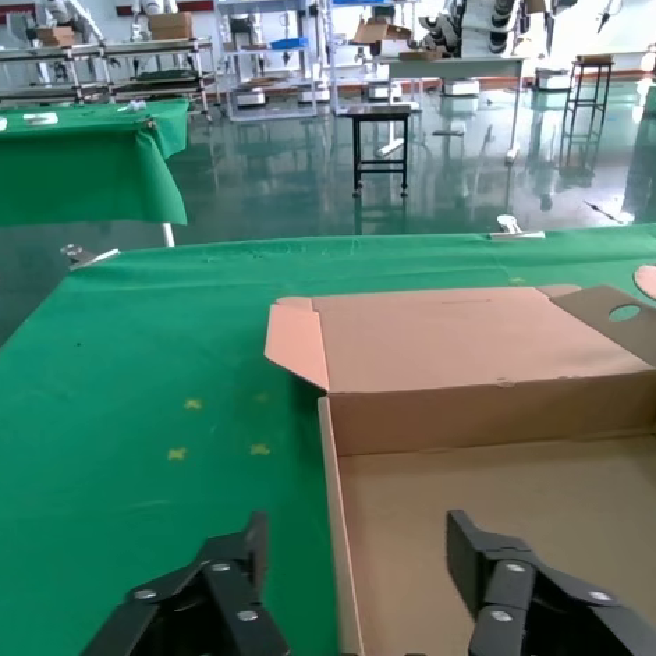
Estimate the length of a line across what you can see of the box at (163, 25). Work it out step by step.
True size ≈ 33.7 cm
Opposite edges: (149, 27), (191, 24)
Apparent size = √((191 − 149)² + (27 − 24)²) = 42 px
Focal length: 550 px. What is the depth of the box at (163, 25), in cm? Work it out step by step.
Depth = focal length × true size / apparent size = 550 × 33.7 / 42 = 441.3 cm
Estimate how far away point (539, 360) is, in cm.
41.3
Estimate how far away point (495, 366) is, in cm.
40.9
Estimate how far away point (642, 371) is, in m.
0.39
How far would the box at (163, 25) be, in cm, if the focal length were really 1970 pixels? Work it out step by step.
Depth = focal length × true size / apparent size = 1970 × 33.7 / 42 = 1580.7 cm
